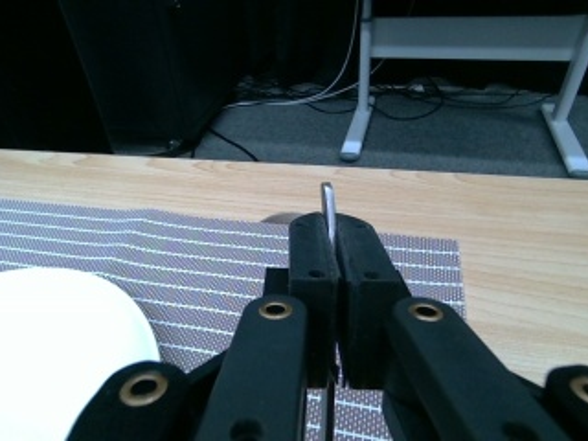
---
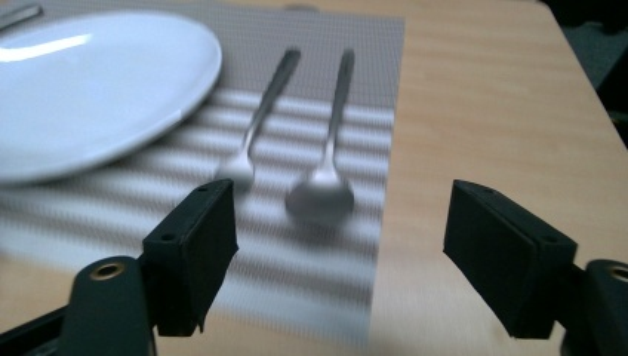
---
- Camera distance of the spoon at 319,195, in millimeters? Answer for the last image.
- Looks like 170 mm.
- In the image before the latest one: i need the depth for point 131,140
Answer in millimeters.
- That's 1466 mm.
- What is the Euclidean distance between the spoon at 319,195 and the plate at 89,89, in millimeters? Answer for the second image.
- Around 203 mm, point to point.
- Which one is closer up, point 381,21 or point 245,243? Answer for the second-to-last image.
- I'd say point 245,243.
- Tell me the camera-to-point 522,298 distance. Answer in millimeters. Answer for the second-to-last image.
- About 214 mm.
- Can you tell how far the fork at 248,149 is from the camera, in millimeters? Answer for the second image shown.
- Roughly 204 mm.
